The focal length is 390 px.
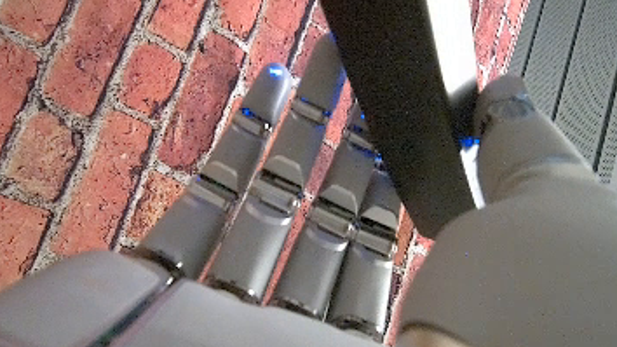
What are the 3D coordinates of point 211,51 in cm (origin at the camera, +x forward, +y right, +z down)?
(56.9, -13.4, -15.4)

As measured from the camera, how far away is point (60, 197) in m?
0.481

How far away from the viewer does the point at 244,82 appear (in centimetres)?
58.9

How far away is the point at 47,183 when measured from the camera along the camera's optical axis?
0.477 metres

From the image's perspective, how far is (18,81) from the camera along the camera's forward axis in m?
0.472

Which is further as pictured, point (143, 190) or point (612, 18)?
point (612, 18)

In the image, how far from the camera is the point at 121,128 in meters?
0.514

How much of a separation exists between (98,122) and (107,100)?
0.093ft

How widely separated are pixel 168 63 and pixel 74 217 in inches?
8.55

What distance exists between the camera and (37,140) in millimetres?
476

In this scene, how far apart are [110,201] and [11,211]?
101 millimetres

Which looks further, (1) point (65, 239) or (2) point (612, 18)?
(2) point (612, 18)

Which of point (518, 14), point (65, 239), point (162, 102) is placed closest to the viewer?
point (65, 239)

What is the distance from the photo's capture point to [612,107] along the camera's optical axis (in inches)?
51.20

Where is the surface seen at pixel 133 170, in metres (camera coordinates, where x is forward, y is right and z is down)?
(0.519, -0.227, -0.001)

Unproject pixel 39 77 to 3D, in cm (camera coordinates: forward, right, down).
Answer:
(48.2, -31.4, -10.0)

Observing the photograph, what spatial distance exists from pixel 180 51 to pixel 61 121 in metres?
0.167

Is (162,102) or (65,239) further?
(162,102)

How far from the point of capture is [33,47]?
48.1cm

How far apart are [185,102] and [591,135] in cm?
138.3

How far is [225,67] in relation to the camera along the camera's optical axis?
57.8cm

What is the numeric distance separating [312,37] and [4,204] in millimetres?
464

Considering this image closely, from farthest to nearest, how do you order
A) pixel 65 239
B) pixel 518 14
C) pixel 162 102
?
pixel 518 14
pixel 162 102
pixel 65 239
